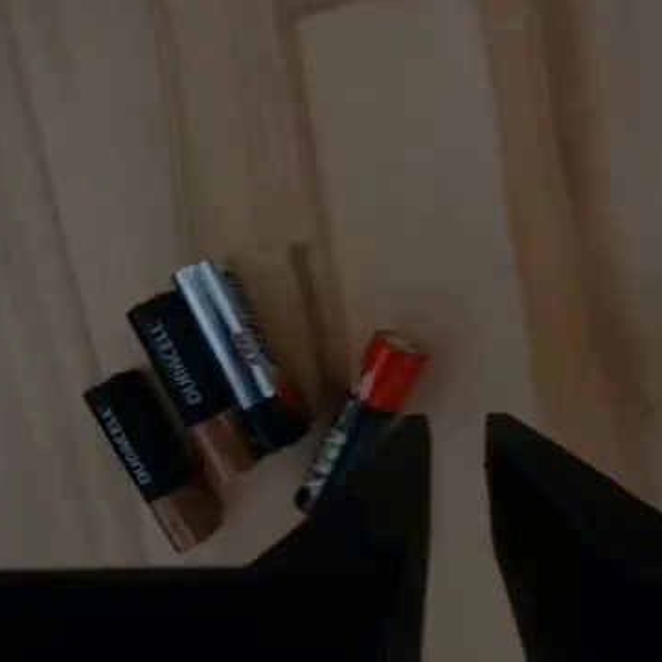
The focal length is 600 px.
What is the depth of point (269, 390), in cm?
14.1
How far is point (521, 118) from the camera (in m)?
0.130
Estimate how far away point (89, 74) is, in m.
0.142
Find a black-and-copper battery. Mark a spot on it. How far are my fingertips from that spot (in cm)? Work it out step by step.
Where the fingertips would meet: at (463, 440), depth ≈ 11.0 cm
Black-and-copper battery: at (124, 405), depth ≈ 14.8 cm
Ahead = object depth − fingertip depth = 14.8 − 11.0 = 3.8 cm
Right of the fingertips ≈ -8.1 cm
Down from the fingertips ≈ -0.2 cm
Total distance = √(ahead² + right² + down²) = √(3.8² + (-8.1)² + (-0.2)²) = 8.9 cm
